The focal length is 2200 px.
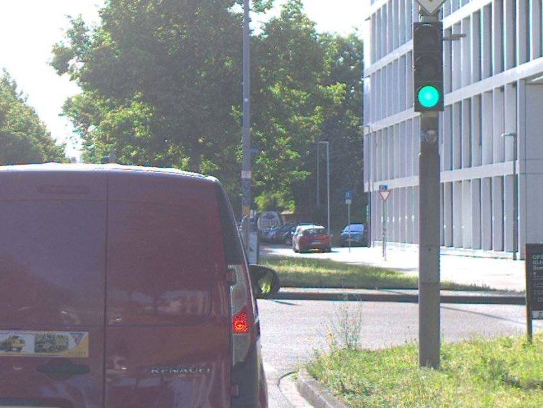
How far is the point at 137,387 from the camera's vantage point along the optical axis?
9487mm

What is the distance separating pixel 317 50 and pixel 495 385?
4550 cm

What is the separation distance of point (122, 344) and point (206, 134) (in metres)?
56.6

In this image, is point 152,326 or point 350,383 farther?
point 350,383

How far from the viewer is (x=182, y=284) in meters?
9.53

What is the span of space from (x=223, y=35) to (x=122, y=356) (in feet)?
176

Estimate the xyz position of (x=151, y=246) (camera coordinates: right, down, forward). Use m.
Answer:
(-0.52, 0.18, 9.53)

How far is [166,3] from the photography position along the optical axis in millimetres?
62853

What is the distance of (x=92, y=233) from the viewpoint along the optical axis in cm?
951

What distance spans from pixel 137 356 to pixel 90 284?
0.37 m

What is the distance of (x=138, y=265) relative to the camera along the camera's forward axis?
9497mm

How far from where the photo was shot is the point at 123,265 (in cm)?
950

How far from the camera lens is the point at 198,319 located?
9.52 metres

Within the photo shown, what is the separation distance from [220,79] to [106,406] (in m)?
53.6

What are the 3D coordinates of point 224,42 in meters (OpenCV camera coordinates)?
(-1.34, -4.53, 62.64)

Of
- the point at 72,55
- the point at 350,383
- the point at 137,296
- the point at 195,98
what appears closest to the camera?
the point at 137,296

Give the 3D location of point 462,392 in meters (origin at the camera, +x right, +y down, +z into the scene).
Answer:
(1.51, 1.47, 17.41)

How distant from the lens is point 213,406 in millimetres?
9532

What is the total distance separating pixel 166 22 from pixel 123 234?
5348 cm

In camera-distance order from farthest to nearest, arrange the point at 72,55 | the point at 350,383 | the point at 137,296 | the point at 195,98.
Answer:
the point at 72,55, the point at 195,98, the point at 350,383, the point at 137,296

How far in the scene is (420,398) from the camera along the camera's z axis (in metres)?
16.6
